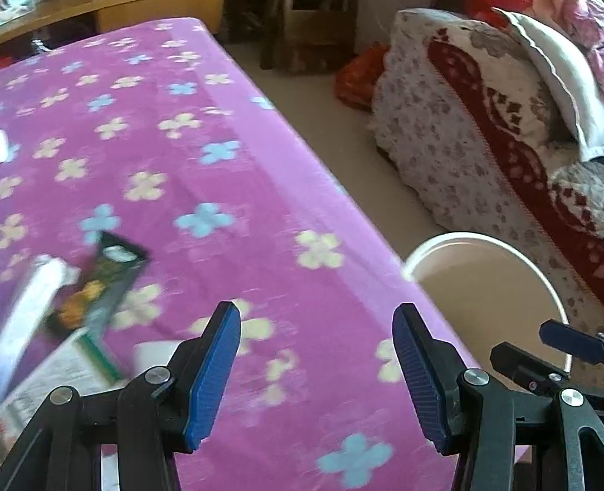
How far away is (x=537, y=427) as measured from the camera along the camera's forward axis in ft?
0.20

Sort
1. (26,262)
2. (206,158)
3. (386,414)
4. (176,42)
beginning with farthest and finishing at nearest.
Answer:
(176,42)
(206,158)
(26,262)
(386,414)

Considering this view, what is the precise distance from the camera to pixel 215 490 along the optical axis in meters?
0.16

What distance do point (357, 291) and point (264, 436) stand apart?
12.7cm

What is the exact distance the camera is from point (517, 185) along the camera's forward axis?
584mm

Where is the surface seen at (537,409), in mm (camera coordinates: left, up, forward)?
(-59, -43, 65)

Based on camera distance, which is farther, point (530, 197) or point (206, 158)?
point (530, 197)

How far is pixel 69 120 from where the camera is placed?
0.34 m

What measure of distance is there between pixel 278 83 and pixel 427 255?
114.2 cm

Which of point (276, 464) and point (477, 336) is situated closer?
point (276, 464)

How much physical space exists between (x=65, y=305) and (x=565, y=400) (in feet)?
0.86

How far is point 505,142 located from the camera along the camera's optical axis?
0.59m

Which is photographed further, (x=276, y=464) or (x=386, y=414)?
(x=386, y=414)

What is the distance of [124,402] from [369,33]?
65.04 inches

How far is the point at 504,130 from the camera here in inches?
23.22

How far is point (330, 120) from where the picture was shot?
46.01 inches

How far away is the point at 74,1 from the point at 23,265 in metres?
1.33

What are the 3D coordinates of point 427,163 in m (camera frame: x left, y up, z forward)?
(-0.338, 0.219, 0.864)

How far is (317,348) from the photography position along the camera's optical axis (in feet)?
0.74

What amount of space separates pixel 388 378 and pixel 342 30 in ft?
4.83

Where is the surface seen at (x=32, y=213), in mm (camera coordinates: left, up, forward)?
(259, 27, 253)

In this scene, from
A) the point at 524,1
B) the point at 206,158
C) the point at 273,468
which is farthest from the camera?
the point at 524,1

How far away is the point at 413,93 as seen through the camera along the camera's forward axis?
816 mm
